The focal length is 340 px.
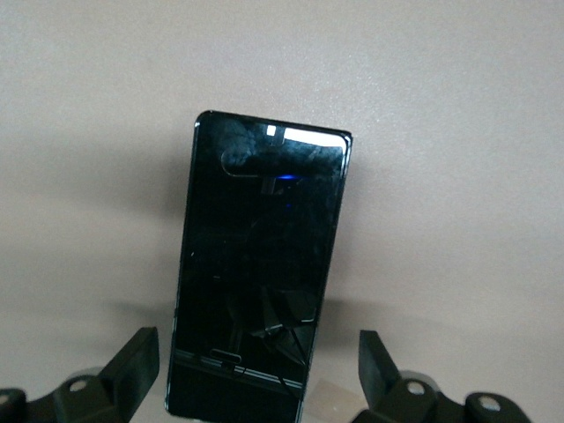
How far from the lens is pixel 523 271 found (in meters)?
0.173

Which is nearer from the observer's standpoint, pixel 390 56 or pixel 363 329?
pixel 390 56

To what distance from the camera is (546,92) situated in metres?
0.158

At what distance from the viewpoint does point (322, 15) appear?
15.4 cm

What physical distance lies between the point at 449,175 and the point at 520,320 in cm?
8.7

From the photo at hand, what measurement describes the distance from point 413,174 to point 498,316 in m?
0.090

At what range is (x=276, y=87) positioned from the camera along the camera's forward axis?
0.525 ft

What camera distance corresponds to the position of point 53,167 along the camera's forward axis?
6.67 inches

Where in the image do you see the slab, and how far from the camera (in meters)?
[256,272], 0.156 meters

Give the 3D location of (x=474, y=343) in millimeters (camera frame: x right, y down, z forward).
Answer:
(102, 70, 181)

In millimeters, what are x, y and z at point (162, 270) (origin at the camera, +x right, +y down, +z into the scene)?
(-64, 30, 178)

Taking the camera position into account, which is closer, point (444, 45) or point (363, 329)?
point (444, 45)

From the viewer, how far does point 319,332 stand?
0.182 metres

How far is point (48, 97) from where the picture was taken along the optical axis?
16.3 cm

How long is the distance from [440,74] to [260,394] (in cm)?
17.5

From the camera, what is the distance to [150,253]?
17.6 centimetres

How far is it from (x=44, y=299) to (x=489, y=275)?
0.773 feet
